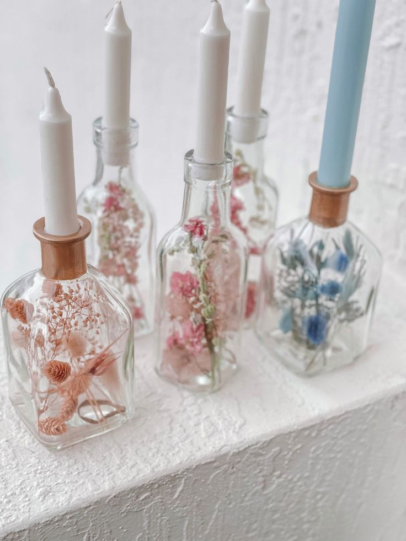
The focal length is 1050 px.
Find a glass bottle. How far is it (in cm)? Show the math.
Location: (201, 284)
Edges: (194, 390), (209, 165)
Apparent span = √((209 − 194)² + (390 − 165)²) = 225 px
True span ≈ 13.5 cm
Depth = focal length × true span ÷ apparent span = 1050 × 13.5 ÷ 225 = 63.0 cm
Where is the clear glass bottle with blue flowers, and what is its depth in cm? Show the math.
Location: (319, 286)
Edges: (306, 374), (332, 188)
Apparent span = √((332 − 306)² + (374 − 188)²) = 188 px
True span ≈ 12.0 cm
Depth = focal length × true span ÷ apparent span = 1050 × 12.0 ÷ 188 = 67.0 cm
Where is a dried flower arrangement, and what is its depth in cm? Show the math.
Location: (203, 305)
Edges: (195, 375), (214, 224)
Apparent span = √((214 − 195)² + (375 − 224)²) = 152 px
True span ≈ 9.1 cm
Depth = focal length × true span ÷ apparent span = 1050 × 9.1 ÷ 152 = 62.9 cm
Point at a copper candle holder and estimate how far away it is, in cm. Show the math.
Location: (63, 251)
Edges: (44, 218), (65, 279)
Apparent span = √((65 − 44)² + (279 − 218)²) = 65 px
True span ≈ 3.5 cm
Depth = focal length × true span ÷ apparent span = 1050 × 3.5 ÷ 65 = 56.5 cm
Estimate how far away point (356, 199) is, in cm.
80.1
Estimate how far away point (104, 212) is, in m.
0.67
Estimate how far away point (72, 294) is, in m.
0.58
